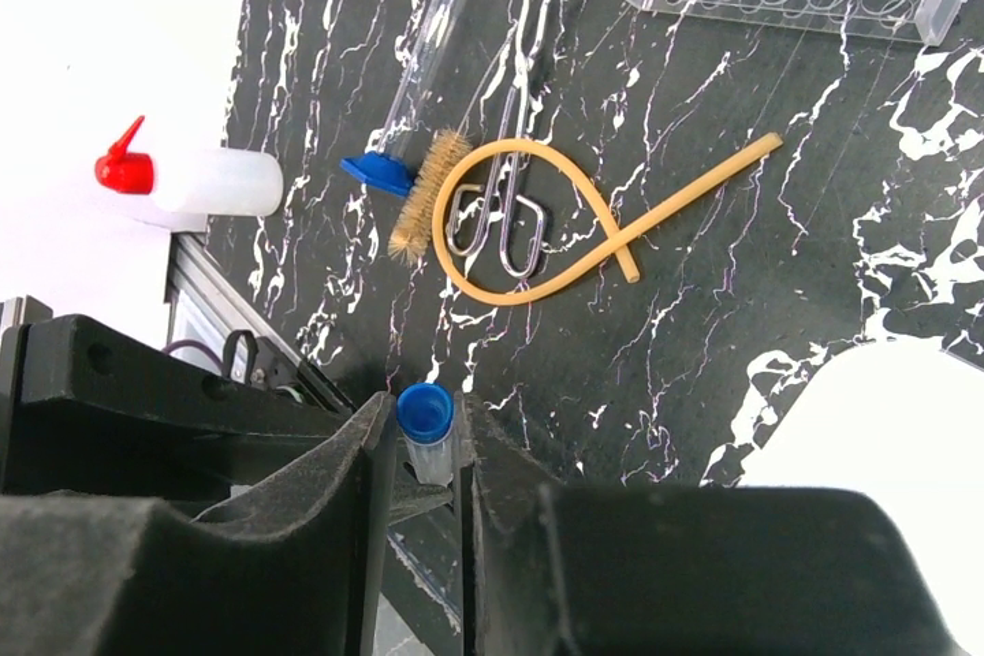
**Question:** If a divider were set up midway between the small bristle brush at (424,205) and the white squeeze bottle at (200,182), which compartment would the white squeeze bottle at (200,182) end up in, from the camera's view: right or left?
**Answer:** left

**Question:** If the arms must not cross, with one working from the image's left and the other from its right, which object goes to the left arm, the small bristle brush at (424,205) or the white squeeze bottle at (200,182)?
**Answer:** the white squeeze bottle

